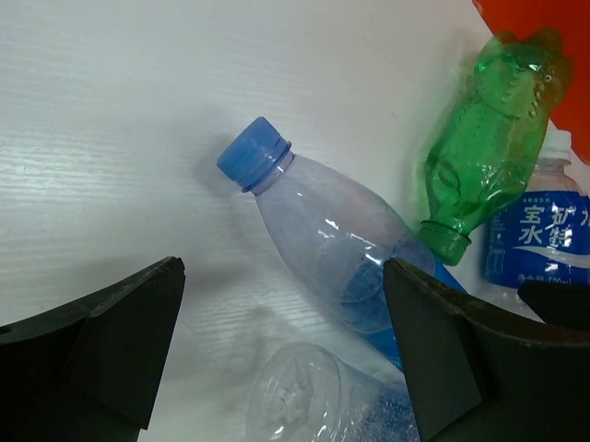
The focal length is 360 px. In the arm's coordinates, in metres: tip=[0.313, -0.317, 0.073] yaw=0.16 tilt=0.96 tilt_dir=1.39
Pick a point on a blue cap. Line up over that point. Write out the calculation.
Blue cap: pixel (251, 155)
Spot straight below the gripper: (245, 255)
Offset right in the picture ≈ -0.011 m
Offset up in the picture ≈ 0.046 m
Picture right, in the arm's axes = (cos(yaw), sin(yaw)) = (cos(0.16), sin(0.16)) = (0.987, 0.159)
Picture up, in the arm's axes = (-sin(yaw), cos(yaw)) = (-0.159, 0.987)
Move = offset right * picture right + offset up * picture up = -0.011 * (0.987, 0.159) + 0.046 * (-0.159, 0.987) = (-0.018, 0.044) m
New position = tip + move = (0.313, -0.317) + (-0.018, 0.044) = (0.295, -0.273) m
Distance to move = sqrt((-0.018)^2 + 0.044^2) = 0.048 m
Lined up already (within 0.02 m)? 0.048 >= 0.02, so no
